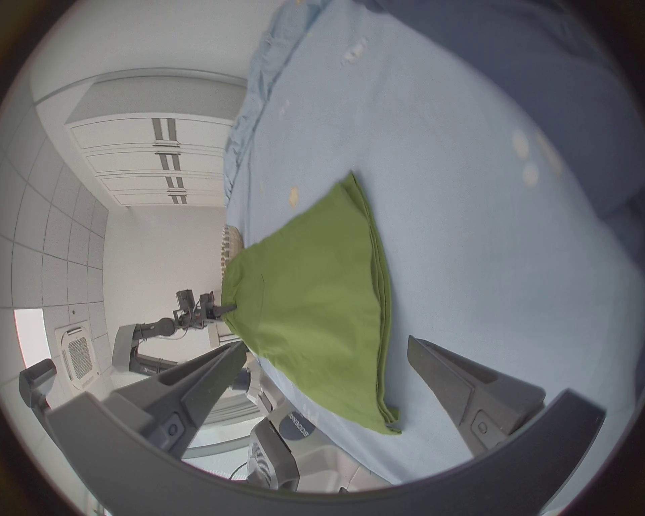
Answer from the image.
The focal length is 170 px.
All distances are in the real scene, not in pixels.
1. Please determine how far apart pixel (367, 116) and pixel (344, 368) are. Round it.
~26 cm.
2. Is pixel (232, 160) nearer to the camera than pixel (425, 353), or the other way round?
Pixel (425, 353).
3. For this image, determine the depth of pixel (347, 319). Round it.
~16 cm.
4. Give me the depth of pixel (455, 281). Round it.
~10 cm.
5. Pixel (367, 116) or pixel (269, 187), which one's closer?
Pixel (367, 116).
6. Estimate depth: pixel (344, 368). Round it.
~16 cm.
